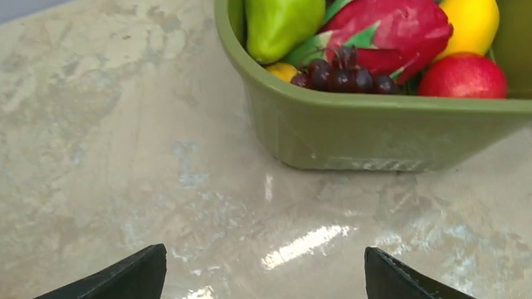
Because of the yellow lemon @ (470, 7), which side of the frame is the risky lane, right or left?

Right

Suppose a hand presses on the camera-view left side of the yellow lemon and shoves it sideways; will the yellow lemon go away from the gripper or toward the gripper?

Away from the gripper

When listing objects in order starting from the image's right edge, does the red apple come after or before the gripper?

Before

